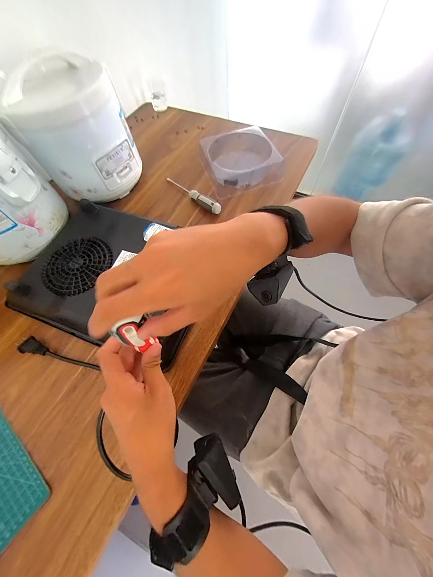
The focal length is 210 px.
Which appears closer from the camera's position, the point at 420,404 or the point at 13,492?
the point at 420,404

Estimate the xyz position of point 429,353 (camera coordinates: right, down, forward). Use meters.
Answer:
(0.223, 0.068, 0.222)

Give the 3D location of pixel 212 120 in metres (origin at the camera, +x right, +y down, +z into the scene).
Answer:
(-0.013, -0.527, 0.662)

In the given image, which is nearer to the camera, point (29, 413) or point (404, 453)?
point (404, 453)

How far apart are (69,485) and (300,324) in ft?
1.65

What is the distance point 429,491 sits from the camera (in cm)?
17.0

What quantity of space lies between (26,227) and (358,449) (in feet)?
2.03

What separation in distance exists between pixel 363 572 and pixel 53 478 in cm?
36.7

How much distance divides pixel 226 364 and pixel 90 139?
576 mm

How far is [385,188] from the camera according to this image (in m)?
1.17

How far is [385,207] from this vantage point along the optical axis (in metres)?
0.26

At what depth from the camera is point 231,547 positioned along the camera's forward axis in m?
0.21

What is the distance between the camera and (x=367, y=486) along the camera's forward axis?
225mm

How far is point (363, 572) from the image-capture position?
0.18m

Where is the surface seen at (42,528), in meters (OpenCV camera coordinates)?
(-0.222, 0.306, 0.270)

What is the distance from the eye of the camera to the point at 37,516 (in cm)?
27.3

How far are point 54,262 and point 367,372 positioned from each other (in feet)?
1.74

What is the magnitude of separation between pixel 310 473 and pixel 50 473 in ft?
1.16

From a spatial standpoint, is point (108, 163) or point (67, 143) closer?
point (67, 143)

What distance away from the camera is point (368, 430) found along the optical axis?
0.816 ft

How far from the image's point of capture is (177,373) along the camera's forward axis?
0.34m

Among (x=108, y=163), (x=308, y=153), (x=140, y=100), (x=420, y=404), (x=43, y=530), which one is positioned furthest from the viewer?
(x=140, y=100)

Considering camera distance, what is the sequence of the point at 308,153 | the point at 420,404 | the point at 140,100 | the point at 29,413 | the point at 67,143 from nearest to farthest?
1. the point at 420,404
2. the point at 29,413
3. the point at 67,143
4. the point at 308,153
5. the point at 140,100
